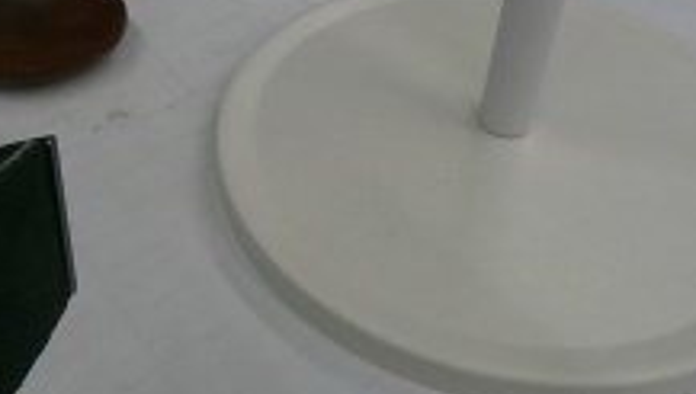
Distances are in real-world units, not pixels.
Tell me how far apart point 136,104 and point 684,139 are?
0.203m

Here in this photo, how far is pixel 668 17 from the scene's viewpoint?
32.7cm

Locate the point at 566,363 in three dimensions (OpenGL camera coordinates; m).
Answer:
(0.055, -0.042, -0.185)

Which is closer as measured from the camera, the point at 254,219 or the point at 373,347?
the point at 373,347

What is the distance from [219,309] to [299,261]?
2.7cm

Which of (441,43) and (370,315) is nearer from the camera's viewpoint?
(370,315)

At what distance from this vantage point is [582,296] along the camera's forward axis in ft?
0.656

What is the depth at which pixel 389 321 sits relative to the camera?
0.191m

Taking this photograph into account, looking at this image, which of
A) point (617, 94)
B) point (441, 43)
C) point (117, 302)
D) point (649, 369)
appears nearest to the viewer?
point (649, 369)

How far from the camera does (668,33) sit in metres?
0.298

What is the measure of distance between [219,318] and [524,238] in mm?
93

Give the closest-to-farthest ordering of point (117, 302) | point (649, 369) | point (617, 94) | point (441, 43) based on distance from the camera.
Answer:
point (649, 369), point (117, 302), point (617, 94), point (441, 43)

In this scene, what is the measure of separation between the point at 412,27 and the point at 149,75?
0.112 metres

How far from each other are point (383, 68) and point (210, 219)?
0.094 meters

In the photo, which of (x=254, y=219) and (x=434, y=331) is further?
(x=254, y=219)

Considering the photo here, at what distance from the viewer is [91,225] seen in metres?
0.225

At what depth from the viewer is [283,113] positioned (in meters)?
0.251

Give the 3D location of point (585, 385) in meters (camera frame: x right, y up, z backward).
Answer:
(0.059, -0.047, -0.181)

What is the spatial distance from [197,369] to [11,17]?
0.197 meters

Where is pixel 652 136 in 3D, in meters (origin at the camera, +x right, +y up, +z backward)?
(0.107, 0.022, -0.250)

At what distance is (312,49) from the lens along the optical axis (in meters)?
0.280

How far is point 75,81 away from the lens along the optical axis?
0.910ft

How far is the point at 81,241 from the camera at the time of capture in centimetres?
22.0
